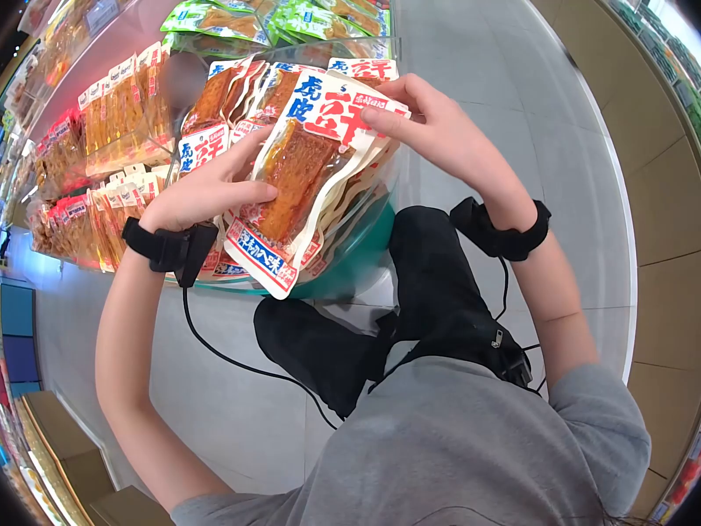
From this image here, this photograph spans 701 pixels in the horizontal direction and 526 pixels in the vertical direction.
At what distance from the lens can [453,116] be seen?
0.528 ft

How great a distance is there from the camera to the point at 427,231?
53.4 centimetres

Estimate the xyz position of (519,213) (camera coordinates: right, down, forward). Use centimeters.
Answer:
(13.1, -3.8, 17.7)

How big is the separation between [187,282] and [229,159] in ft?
0.442

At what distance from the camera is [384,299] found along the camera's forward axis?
823mm

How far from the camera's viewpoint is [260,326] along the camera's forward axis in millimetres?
592

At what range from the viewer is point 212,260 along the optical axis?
11.19 inches

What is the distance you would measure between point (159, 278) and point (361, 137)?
217mm

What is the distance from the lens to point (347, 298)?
33.37 inches

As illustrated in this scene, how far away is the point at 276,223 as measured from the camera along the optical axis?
8.45 inches

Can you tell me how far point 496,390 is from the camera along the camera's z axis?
0.200 m

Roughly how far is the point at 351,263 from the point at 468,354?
370mm

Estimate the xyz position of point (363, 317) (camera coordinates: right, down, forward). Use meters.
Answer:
(0.038, 0.165, 0.813)

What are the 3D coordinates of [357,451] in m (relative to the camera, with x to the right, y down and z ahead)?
(0.006, 0.164, 0.192)

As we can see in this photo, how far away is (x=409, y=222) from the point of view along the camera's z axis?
57.0 cm
